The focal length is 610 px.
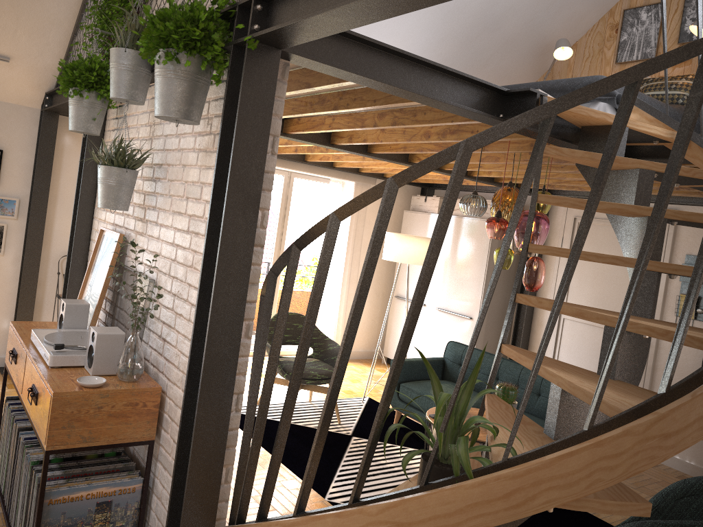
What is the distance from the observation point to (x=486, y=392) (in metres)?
1.98

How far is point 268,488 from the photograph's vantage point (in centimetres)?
222

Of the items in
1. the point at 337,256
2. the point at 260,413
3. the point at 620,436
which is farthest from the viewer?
the point at 337,256

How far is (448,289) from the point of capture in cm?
706

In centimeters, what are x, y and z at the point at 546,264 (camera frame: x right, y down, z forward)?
(215, 30, 671)

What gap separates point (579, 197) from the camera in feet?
20.6

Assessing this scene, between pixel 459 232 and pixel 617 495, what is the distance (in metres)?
5.34

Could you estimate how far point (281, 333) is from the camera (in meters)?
2.28

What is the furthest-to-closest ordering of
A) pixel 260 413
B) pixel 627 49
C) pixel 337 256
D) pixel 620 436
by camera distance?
1. pixel 337 256
2. pixel 627 49
3. pixel 260 413
4. pixel 620 436

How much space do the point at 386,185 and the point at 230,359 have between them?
0.86 meters

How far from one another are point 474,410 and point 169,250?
2462 millimetres

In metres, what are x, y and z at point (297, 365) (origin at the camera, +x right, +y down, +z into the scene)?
(-0.19, 0.45, 2.13)

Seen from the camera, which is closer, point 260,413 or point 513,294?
point 260,413

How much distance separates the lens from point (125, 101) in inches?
115

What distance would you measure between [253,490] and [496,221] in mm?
2290

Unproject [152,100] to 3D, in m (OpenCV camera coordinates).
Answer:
(-1.05, -0.72, 3.19)

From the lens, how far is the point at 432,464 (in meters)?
1.82

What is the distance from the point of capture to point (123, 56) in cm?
283

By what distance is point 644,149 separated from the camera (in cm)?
352

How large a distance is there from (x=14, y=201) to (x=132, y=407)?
146 inches

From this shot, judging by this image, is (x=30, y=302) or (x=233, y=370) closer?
(x=233, y=370)

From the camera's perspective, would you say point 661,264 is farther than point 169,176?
No

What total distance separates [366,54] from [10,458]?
8.50 ft
